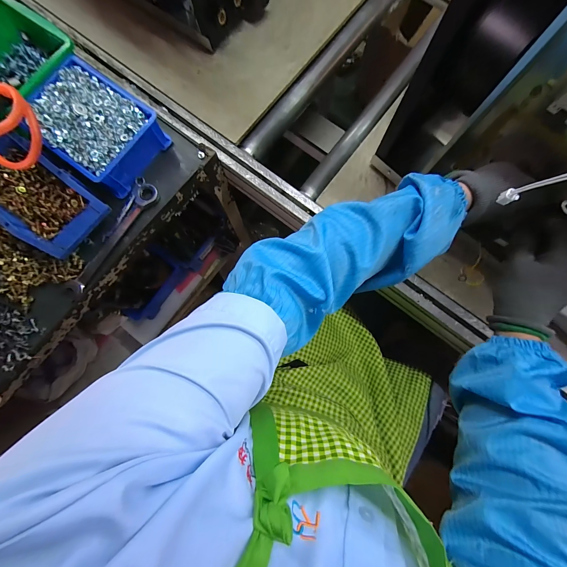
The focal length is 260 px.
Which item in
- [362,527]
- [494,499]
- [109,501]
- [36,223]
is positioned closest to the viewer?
[109,501]

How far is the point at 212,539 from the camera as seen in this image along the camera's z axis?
5.02 inches

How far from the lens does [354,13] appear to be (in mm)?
527

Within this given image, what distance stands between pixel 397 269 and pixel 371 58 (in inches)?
53.93

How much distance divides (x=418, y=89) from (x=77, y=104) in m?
0.504

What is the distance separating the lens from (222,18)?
0.467 metres

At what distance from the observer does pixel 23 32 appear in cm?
46.3

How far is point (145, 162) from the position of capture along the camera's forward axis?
45.3 centimetres

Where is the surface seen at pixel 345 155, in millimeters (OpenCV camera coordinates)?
(116, -240, 483)

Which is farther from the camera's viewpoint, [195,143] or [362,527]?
[195,143]

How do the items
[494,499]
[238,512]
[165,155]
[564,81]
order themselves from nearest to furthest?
1. [238,512]
2. [494,499]
3. [564,81]
4. [165,155]

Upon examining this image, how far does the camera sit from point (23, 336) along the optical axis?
0.414m

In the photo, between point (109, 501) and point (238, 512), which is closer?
point (109, 501)

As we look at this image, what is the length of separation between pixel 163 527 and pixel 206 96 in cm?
61.4

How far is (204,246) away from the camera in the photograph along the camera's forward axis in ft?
2.664

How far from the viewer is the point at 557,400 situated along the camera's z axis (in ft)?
0.909

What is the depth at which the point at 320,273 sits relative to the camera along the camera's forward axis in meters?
0.244

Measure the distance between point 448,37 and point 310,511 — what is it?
0.423 meters

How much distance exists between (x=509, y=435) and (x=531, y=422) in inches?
0.94

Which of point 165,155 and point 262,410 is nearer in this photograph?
point 262,410

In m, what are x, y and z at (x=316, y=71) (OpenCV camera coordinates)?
(0.066, -0.424, 0.516)

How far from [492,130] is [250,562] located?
0.500 m

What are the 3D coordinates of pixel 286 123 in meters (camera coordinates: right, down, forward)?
(0.006, -0.322, 0.517)
